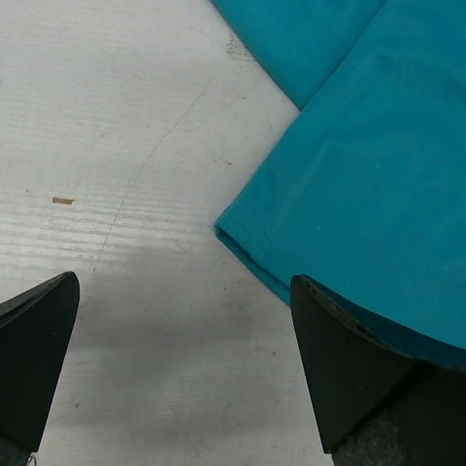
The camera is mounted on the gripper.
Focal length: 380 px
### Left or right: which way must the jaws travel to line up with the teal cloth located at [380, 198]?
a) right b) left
a

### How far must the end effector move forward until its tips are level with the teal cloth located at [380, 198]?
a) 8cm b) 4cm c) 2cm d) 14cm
a

